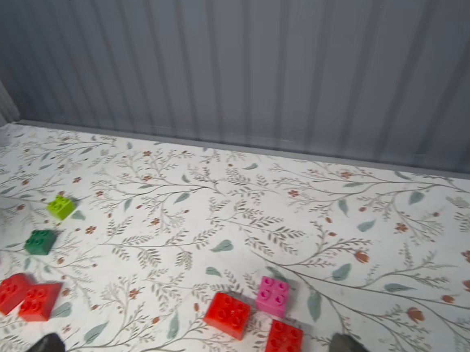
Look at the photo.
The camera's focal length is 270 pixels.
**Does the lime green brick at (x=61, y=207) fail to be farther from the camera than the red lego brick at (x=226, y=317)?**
no

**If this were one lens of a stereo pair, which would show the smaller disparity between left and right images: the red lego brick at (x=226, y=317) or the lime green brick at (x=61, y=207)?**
the lime green brick

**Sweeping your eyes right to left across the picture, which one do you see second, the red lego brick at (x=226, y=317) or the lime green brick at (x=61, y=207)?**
the lime green brick

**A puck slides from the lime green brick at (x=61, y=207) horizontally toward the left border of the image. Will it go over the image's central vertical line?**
no

